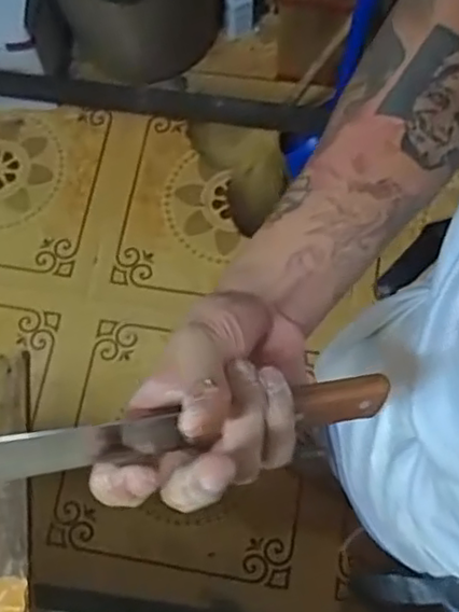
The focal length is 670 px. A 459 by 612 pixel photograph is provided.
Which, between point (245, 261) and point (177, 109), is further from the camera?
point (177, 109)

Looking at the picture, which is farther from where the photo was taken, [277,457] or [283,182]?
[283,182]

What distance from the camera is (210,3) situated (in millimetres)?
1661

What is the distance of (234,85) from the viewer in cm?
163.1

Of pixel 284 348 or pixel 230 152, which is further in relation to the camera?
pixel 230 152

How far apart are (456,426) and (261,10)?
158.5 centimetres

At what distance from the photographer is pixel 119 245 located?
1537 mm

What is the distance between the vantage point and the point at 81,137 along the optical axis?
1.619 metres

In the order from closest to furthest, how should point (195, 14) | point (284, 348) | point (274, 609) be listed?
point (284, 348) → point (274, 609) → point (195, 14)

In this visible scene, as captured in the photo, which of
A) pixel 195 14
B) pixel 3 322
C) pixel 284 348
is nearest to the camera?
pixel 284 348

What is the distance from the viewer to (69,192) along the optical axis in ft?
5.146

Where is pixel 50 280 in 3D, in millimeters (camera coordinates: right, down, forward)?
(-402, -53, 1506)

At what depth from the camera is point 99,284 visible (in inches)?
59.08

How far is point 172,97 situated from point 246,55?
0.466 m

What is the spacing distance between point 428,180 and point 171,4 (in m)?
1.398

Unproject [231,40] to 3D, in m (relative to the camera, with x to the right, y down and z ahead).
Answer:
(0.000, -0.615, 1.665)

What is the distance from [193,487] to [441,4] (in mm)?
297

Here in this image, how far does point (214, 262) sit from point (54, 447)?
4.027 ft

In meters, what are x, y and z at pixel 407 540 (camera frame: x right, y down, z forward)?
(0.133, 0.176, 0.496)

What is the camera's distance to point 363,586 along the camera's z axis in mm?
626

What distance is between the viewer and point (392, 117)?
1.304 feet

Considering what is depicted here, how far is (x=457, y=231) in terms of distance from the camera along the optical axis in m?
0.434

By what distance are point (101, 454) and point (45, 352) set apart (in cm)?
116.5
